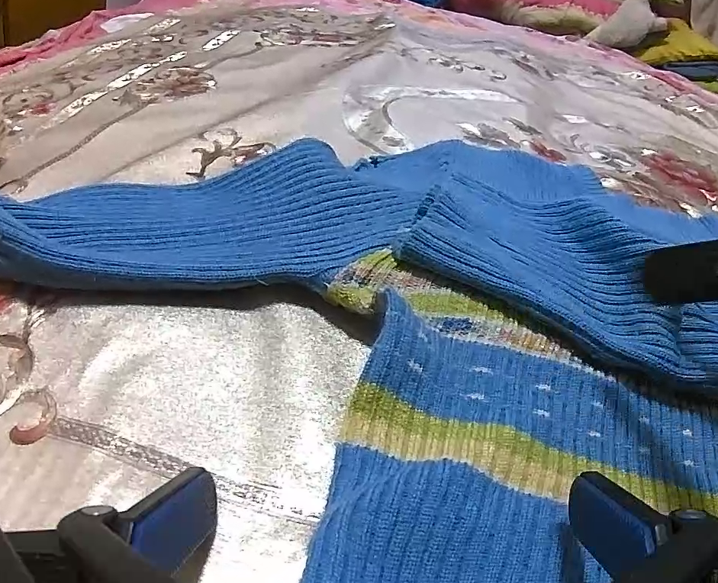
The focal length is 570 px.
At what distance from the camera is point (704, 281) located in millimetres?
126

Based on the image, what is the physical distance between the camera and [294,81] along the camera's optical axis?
0.475 m

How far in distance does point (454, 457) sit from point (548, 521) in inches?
1.36

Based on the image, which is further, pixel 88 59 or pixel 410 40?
pixel 410 40

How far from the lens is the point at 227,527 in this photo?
147mm

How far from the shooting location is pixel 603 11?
146.3 centimetres

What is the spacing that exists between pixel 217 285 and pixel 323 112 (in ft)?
0.715

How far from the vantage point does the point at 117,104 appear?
1.332 feet

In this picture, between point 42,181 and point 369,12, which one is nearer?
point 42,181

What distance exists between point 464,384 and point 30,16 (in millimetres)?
1331

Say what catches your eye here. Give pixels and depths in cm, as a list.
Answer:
- silvery floral bedspread [122, 348]: 19.6 cm

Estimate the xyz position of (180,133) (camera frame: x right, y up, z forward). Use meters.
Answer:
(-0.118, 0.105, 0.353)

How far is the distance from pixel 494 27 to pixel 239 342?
3.196 ft

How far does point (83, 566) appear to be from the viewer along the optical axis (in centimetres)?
7.6

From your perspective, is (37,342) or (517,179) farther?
(517,179)

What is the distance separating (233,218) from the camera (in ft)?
0.806

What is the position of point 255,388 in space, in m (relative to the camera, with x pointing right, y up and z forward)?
(-0.035, -0.032, 0.188)

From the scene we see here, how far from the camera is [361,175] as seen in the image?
0.891 ft
